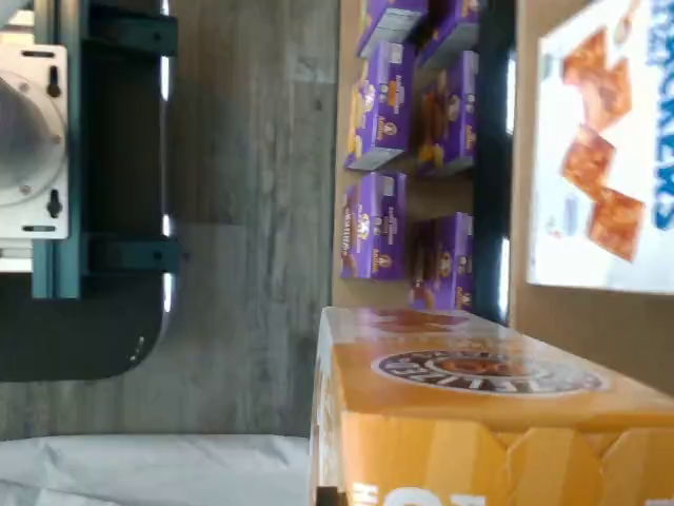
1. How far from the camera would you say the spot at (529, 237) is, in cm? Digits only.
36.7
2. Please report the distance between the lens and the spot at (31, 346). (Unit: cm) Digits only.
67.7
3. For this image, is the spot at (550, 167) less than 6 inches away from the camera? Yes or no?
no
